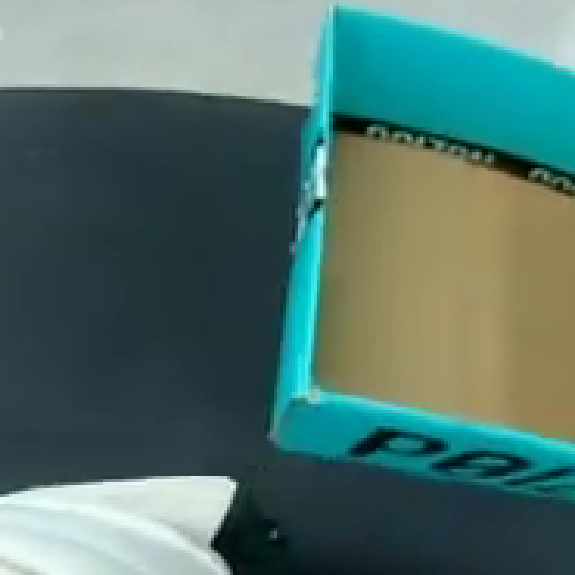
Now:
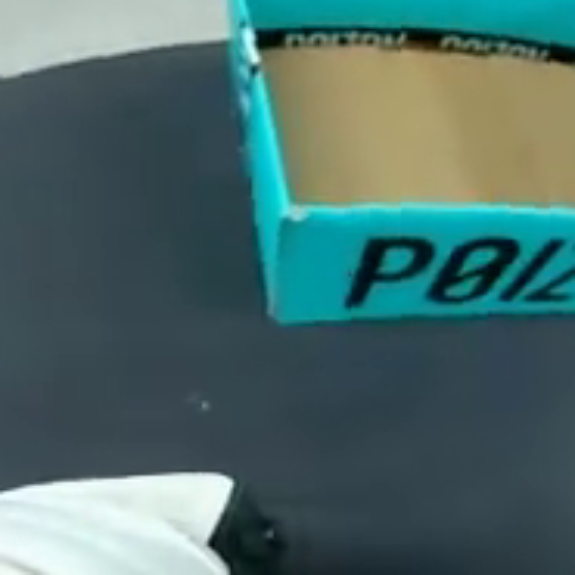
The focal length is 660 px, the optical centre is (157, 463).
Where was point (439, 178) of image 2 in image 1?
[479, 340]
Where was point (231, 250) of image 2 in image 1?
[249, 353]
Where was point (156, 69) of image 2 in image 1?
[226, 125]
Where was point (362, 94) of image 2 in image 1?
[431, 213]
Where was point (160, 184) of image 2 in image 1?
[195, 260]
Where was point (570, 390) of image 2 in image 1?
out of view
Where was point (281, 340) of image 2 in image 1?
[272, 462]
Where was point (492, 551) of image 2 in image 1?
out of view
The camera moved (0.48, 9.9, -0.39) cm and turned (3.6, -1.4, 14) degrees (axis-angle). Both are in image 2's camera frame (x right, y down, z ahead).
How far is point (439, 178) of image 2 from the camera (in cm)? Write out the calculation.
Match in image 1: (479, 340)
Lens distortion: too large to triangulate
Depth by eye: about 47.8 cm
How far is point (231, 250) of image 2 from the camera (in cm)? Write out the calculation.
Match in image 1: (249, 353)
Lens distortion: too large to triangulate
Depth by eye: about 49.5 cm
